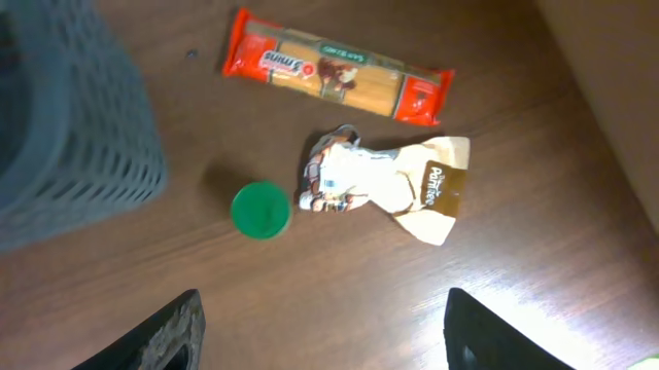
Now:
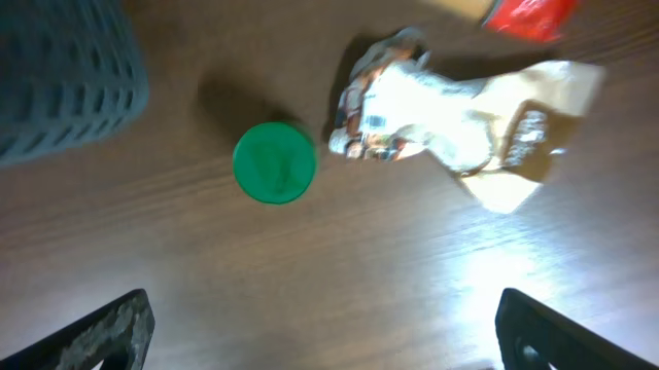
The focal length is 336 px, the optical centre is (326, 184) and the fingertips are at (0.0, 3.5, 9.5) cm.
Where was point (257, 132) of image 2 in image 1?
[248, 187]
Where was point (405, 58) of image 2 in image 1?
[344, 140]
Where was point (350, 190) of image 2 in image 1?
[317, 238]
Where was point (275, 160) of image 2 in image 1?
[261, 207]
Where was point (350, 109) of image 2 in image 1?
[312, 177]
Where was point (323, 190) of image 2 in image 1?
[297, 240]
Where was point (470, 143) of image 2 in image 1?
[397, 191]
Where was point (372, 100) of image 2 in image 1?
[325, 169]
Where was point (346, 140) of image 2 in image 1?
[311, 198]
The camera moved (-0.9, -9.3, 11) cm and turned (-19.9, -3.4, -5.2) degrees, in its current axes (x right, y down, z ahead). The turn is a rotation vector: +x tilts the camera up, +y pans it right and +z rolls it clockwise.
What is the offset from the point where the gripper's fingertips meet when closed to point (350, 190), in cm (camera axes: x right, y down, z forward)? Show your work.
Same point in image 1: (317, 238)
Lens distortion: small
Without the rotation = (317, 238) rotated by (19.9, 3.4, 5.2) degrees = (338, 120)
Disparity in y = 120 - 190 = -70 px
Pixels from centre = 120 - 184 = -64 px
Depth = (focal length · move down - pixels from centre · move ahead) / disparity = (336 · (-9.3) - (-64) · 11) / (-70) = (-3124.8 - (-704)) / (-70) = -2420.8 / (-70) = 34.6 cm
Right of the camera = (x - centre x) · depth / focal length = (350 - 326) · 34.6 / 336 = 2.5 cm
Down from the camera = (y - centre y) · depth / focal length = (190 - 184) · 34.6 / 336 = 0.6 cm
From the fingertips = (right, down, depth) - fingertips = (2.5, 0.6, 34.6) - (0.0, 3.5, 9.5) = (2.5, -2.9, 25.1) cm
Between the fingers? no
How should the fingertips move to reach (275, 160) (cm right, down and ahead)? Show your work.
Same point in image 1: (261, 207)
Lens distortion: small
Without the rotation = (261, 207) rotated by (19.9, 3.4, 5.2) degrees = (283, 83)
Disparity in y = 83 - 160 = -77 px
Pixels from centre = 83 - 184 = -101 px
Depth = (focal length · move down - pixels from centre · move ahead) / disparity = (336 · (-9.3) - (-101) · 11) / (-77) = (-3124.8 - (-1111)) / (-77) = -2013.8 / (-77) = 26.2 cm
Right of the camera = (x - centre x) · depth / focal length = (275 - 326) · 26.2 / 336 = -4.0 cm
Down from the camera = (y - centre y) · depth / focal length = (160 - 184) · 26.2 / 336 = -1.9 cm
From the fingertips = (right, down, depth) - fingertips = (-4.0, -1.9, 26.2) - (0.0, 3.5, 9.5) = (-4.0, -5.4, 16.7) cm
Between the fingers? no
